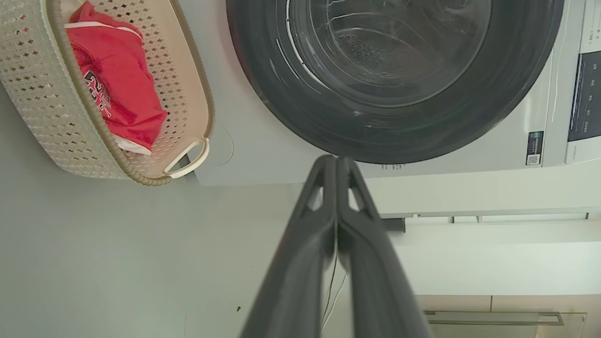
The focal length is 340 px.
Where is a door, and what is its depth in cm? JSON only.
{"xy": [396, 10], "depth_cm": 50.5}
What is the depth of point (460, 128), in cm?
52.2
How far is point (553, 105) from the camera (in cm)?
53.5
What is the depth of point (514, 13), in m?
0.447
